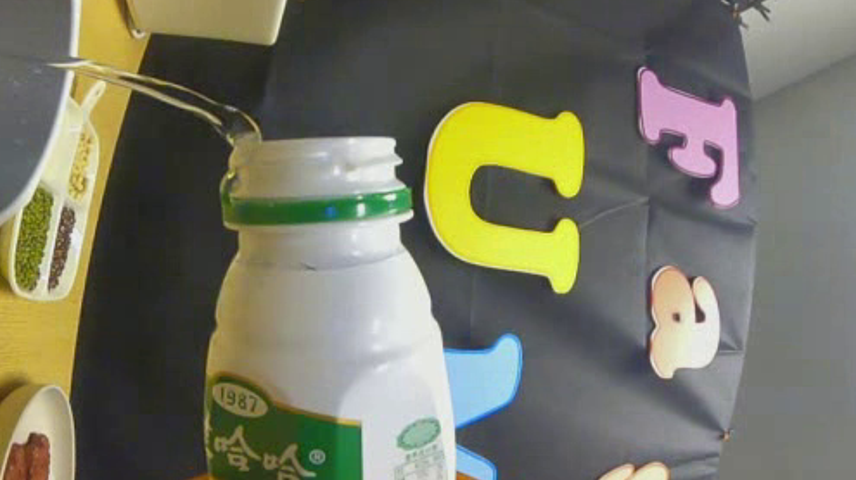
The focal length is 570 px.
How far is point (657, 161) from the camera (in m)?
1.09
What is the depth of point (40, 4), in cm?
13.8
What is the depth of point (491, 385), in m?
0.89
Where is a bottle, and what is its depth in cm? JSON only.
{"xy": [327, 418], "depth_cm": 9.3}
